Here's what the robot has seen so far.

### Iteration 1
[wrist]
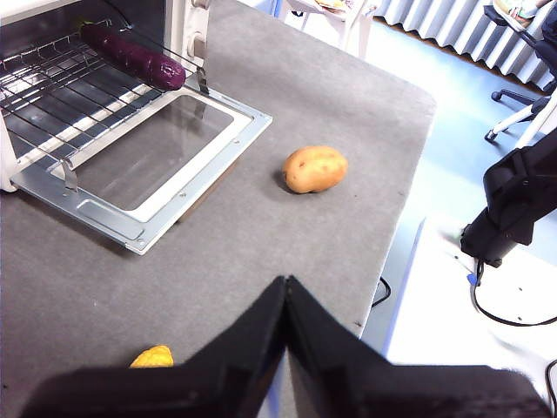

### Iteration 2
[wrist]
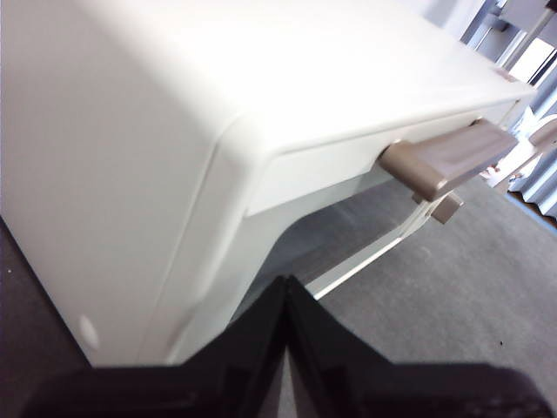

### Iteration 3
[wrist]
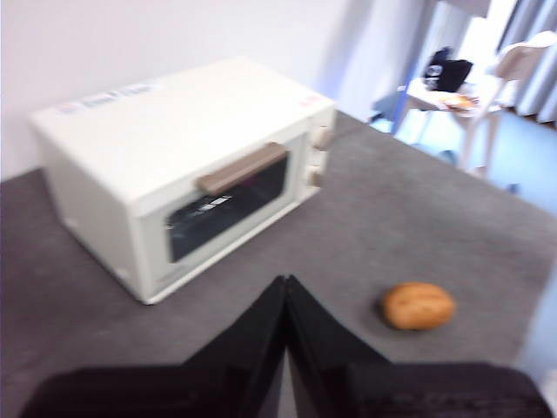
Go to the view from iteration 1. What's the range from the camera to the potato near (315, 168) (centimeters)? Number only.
52.0
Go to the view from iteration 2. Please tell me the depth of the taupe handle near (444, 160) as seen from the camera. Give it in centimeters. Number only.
16.9
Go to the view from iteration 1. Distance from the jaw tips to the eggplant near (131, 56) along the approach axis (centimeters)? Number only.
39.5
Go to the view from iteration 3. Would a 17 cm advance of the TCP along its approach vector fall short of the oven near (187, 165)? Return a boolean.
True
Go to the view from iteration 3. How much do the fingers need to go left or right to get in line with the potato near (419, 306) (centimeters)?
17.5 to the right
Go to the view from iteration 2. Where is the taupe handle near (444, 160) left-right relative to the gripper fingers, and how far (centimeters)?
6.7 to the right
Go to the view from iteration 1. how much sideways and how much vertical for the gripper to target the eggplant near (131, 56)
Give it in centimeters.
18.1 to the left; 7.6 up
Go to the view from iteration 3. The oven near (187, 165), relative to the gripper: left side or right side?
left
